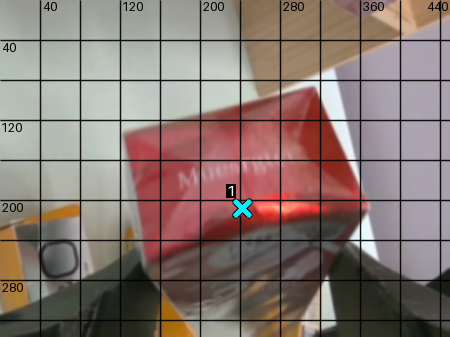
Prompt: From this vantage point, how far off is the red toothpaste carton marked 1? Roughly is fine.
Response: Around 9 centimeters.

